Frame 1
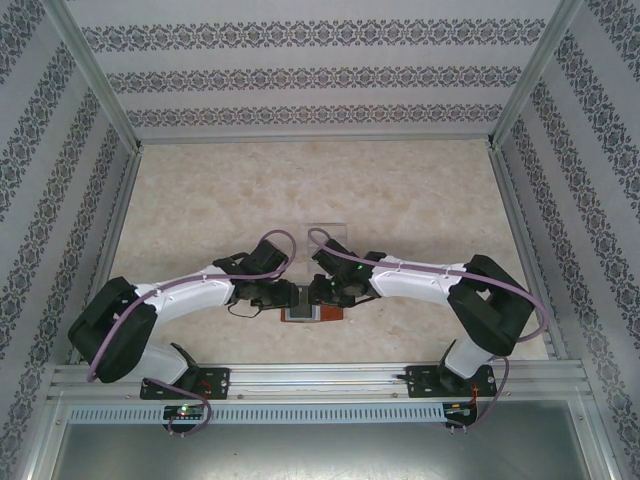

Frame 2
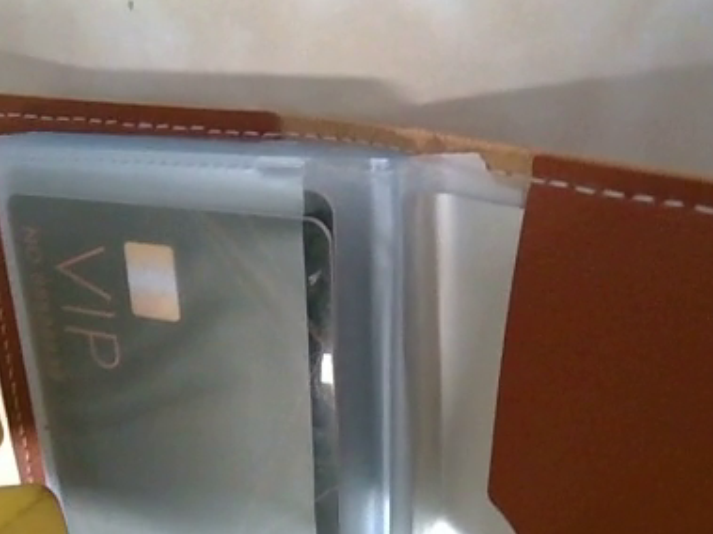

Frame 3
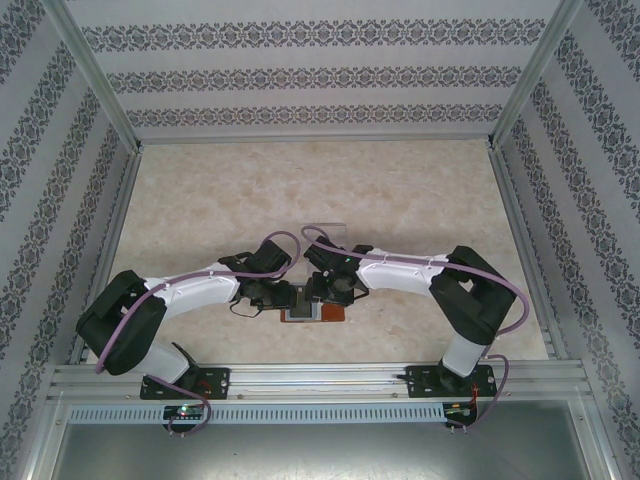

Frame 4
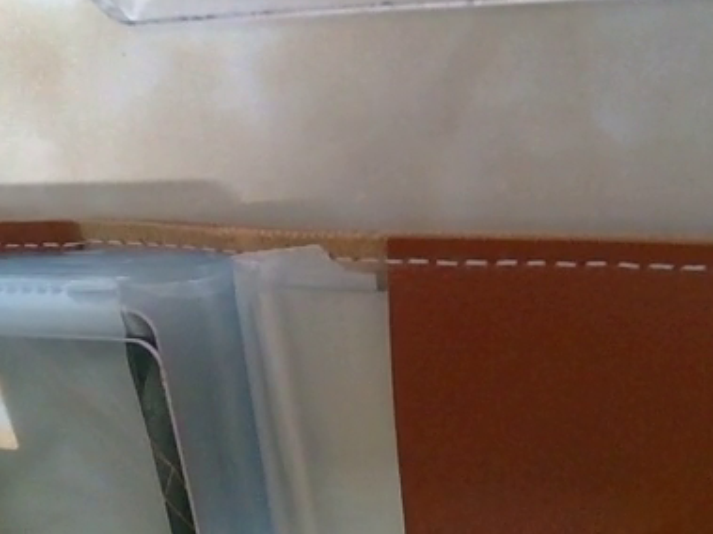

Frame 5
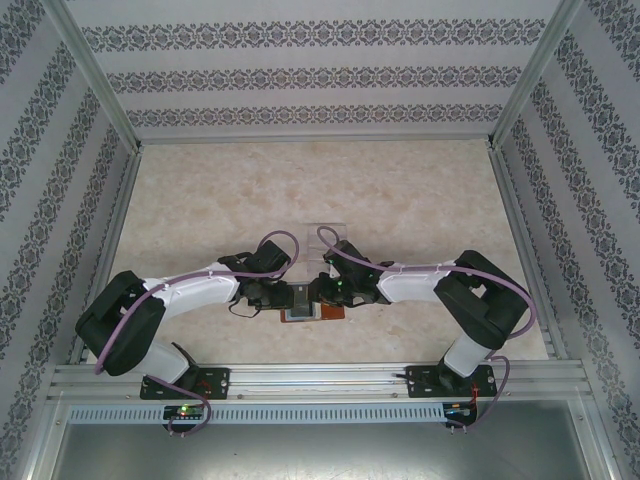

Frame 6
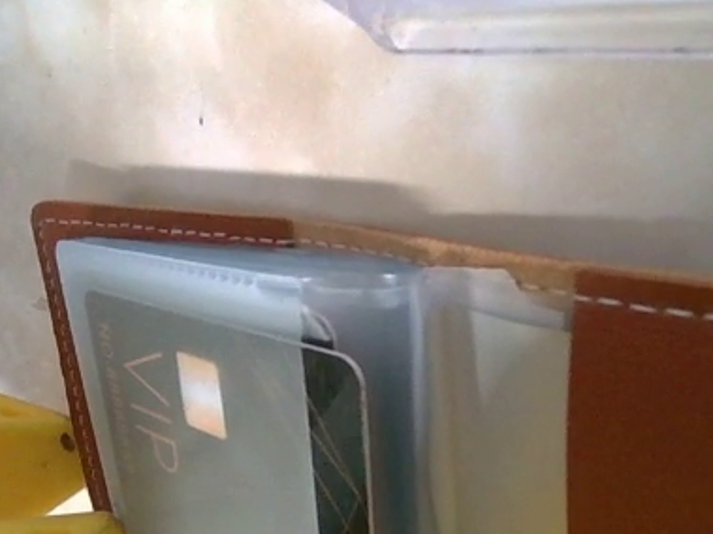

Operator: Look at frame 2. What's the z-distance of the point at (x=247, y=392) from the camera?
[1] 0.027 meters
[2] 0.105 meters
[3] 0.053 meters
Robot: 2
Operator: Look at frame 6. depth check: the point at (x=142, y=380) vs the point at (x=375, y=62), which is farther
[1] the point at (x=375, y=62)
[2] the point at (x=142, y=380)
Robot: 2
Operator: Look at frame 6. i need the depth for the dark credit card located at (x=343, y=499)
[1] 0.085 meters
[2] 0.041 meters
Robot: 1
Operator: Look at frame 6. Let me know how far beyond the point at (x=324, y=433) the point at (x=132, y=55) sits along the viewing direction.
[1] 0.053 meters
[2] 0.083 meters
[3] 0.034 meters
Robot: 3
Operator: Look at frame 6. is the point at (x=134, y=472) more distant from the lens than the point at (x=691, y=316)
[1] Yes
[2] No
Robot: 1
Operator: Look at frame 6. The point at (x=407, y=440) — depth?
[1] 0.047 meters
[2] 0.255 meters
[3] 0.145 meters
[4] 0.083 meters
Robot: 4
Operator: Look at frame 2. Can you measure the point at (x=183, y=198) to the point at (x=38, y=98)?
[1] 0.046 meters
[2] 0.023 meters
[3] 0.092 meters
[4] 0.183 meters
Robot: 1
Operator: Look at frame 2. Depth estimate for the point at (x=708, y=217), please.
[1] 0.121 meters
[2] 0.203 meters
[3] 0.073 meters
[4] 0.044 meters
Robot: 3
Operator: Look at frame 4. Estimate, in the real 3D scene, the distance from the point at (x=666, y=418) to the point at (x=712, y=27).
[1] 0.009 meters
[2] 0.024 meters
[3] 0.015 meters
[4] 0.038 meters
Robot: 4
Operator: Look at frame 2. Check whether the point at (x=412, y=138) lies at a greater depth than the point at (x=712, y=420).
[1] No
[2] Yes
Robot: 2
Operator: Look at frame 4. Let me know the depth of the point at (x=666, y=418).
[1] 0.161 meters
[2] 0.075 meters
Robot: 2
